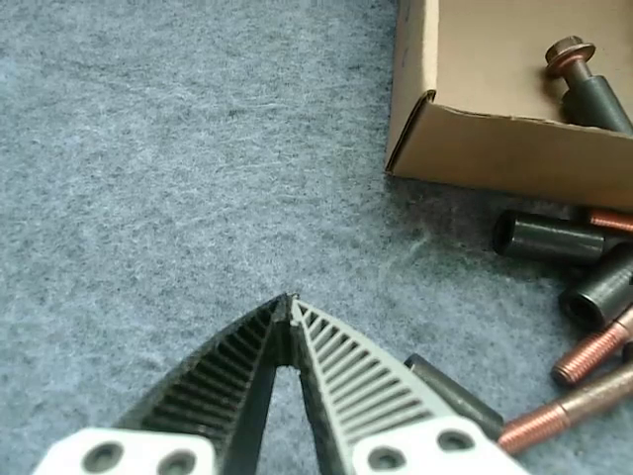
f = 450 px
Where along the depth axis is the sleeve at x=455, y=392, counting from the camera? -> Roughly 14.4 centimeters
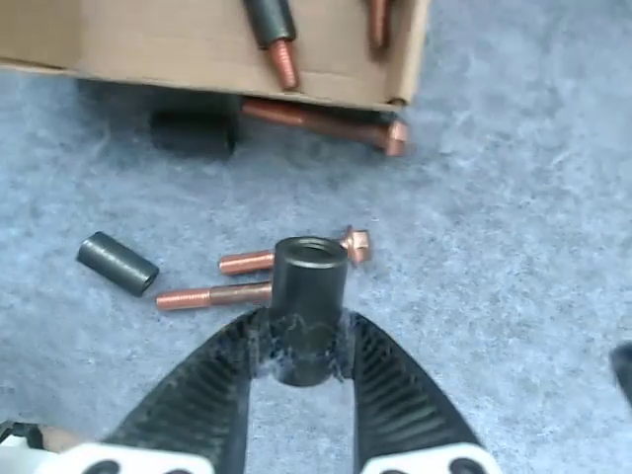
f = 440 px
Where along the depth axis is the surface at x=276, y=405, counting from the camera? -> Roughly 24.2 centimeters
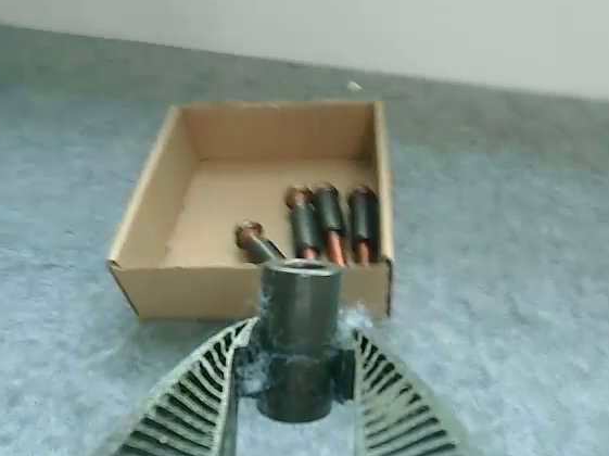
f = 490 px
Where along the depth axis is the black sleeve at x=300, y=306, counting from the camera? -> Roughly 10.3 centimeters
